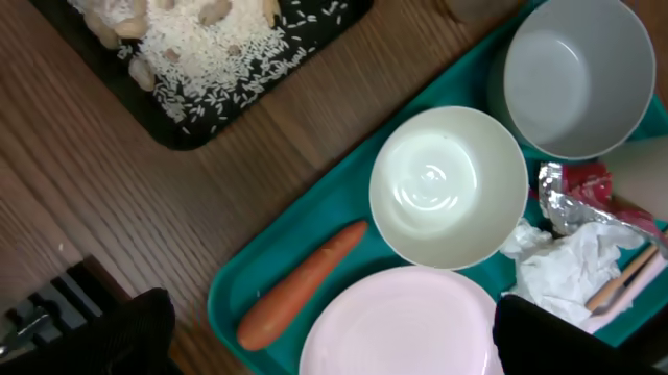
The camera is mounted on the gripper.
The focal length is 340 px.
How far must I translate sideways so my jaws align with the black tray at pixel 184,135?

Something like 11.5 cm left.

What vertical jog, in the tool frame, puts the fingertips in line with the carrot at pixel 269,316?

Move the gripper 12.9 cm down.

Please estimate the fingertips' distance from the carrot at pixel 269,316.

Roughly 18.1 cm.

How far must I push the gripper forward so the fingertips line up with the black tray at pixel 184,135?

17.9 cm ahead.

